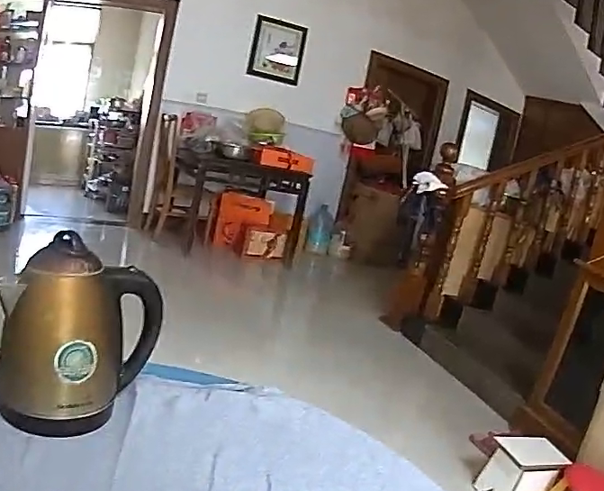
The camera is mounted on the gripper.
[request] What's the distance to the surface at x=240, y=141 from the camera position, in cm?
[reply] 457.7 centimetres from the camera.
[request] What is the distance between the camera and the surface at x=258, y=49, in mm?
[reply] Close to 4636 millimetres.
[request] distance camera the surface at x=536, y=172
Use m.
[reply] That's 3.463 metres.
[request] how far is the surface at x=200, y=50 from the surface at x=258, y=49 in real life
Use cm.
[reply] Looks like 50.5 centimetres.
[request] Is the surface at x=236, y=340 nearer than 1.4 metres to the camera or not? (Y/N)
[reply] N
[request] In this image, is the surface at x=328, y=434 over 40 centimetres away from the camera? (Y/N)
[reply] Y
